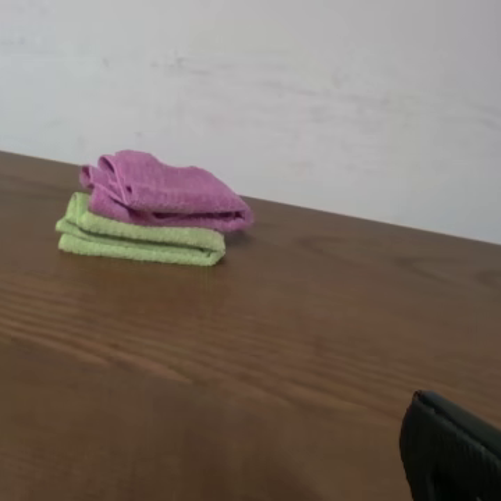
**Question:** The purple towel @ (150,194) would end up on which side, left or right, if the picture were turned through 180°? Answer in JSON.
**Answer:** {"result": "right"}

**Question:** Would someone who claims the purple towel @ (150,194) lies left of the image centre be mistaken? Answer in JSON.
**Answer:** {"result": "no"}

**Question:** Sorting the image centre and the cloth @ (103,237) by x ascending, which comes first, the object or the centre? Answer in JSON.
**Answer:** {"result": "the object"}

